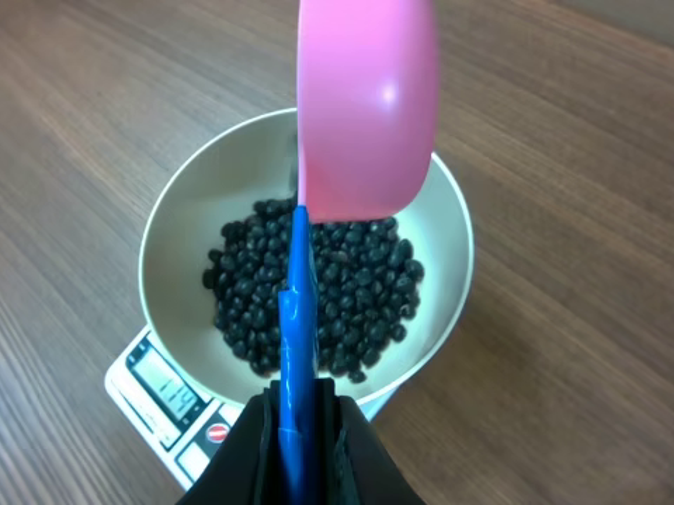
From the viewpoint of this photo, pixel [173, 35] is 44.8 cm away.
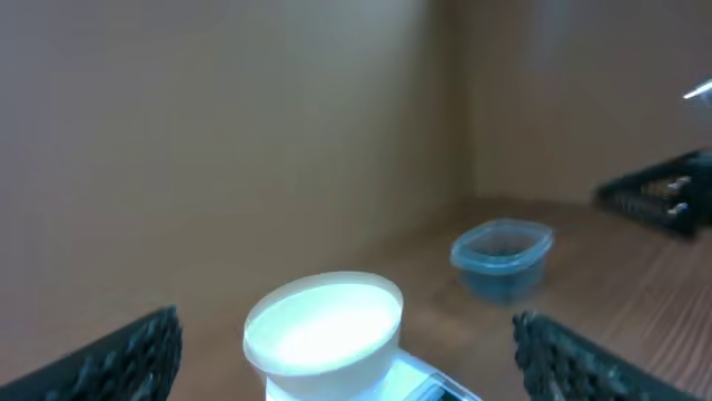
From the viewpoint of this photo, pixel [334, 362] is 31.5 cm away.
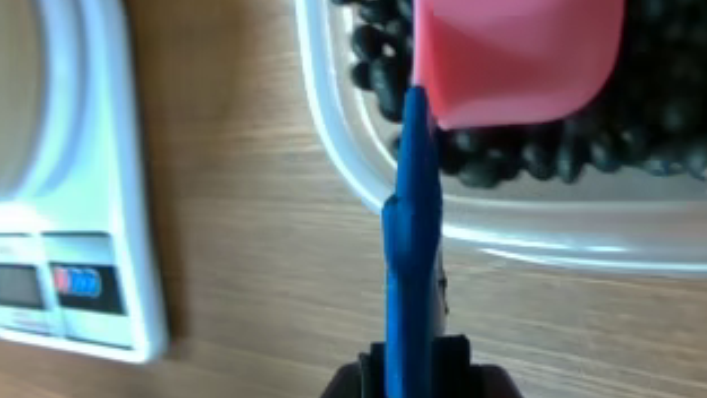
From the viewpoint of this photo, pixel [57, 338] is 39.3 cm away.
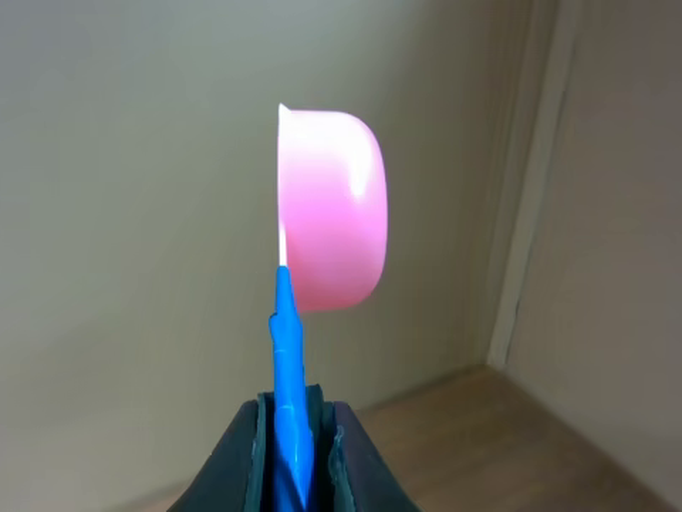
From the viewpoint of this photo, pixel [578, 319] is 60.4 cm away.
